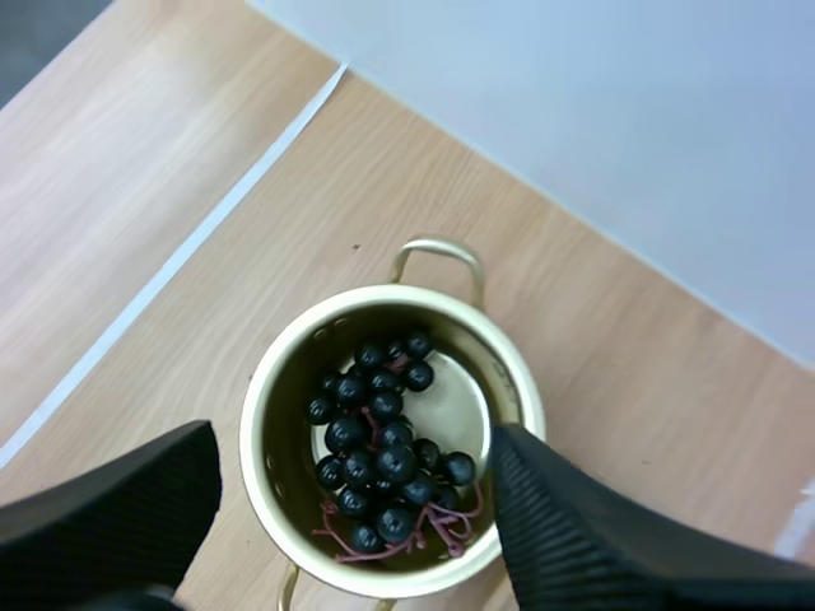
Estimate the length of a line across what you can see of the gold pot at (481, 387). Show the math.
Actual size ≈ 16.4 cm
Edges: (242, 467), (535, 386)
Size in pixels = √((535 − 242)² + (467 − 386)²) = 304 px
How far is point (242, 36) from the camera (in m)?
0.419
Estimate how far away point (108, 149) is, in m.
0.402
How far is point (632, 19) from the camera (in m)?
0.206
